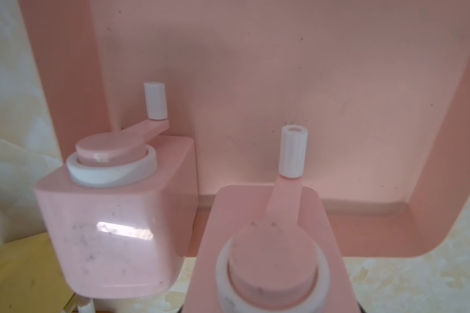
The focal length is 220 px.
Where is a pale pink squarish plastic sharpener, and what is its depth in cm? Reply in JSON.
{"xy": [118, 201], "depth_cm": 9.3}
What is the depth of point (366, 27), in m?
0.147
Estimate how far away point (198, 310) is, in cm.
6.4
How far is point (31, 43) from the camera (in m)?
0.098
